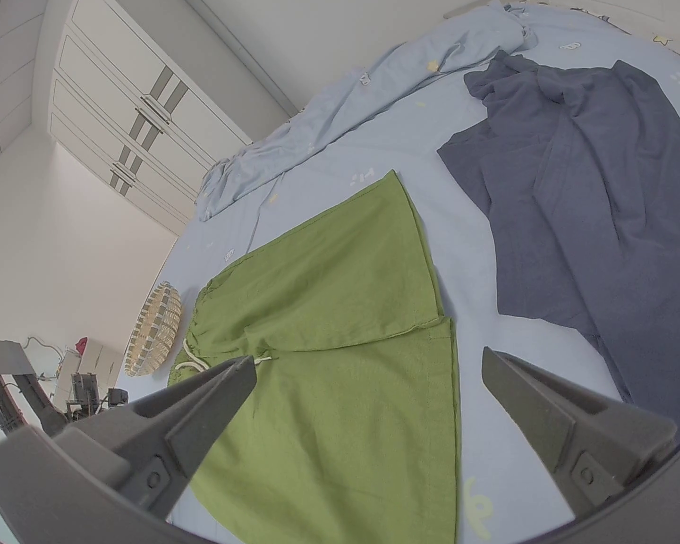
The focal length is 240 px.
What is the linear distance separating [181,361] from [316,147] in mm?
598

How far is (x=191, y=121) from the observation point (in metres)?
1.12

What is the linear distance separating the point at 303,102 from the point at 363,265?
64.72 inches

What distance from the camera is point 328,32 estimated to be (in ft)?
3.35

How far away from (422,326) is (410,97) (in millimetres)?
534

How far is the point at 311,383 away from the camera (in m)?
0.27

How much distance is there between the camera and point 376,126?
49.5 cm

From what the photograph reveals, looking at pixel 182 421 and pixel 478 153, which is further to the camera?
pixel 478 153

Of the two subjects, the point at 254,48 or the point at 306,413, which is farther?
the point at 254,48

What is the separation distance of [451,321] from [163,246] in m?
2.88

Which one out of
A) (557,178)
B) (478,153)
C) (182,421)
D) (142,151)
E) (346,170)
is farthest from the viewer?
(142,151)

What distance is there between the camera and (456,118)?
34.4cm

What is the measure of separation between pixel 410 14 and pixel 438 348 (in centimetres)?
163.3

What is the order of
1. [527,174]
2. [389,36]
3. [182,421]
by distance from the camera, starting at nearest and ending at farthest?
[182,421]
[527,174]
[389,36]

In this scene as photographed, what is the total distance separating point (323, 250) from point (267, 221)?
27.1 cm

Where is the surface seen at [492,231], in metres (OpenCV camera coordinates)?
(0.157, -0.039, 0.222)

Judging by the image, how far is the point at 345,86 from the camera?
609 millimetres

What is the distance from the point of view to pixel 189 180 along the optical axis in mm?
1526

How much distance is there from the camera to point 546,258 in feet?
0.56

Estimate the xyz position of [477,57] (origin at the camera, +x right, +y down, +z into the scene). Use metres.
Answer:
(0.306, -0.476, 0.370)

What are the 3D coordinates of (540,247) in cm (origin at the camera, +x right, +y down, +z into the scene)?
(17.9, -1.7, 17.6)

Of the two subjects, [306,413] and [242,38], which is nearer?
[306,413]

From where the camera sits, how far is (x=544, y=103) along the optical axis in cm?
22.0
